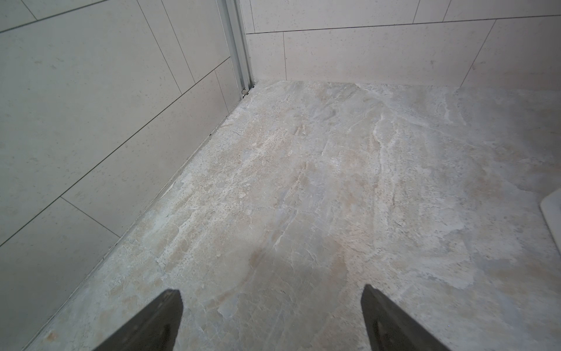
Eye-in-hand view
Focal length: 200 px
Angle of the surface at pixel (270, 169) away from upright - 90 deg
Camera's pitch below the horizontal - 46 deg
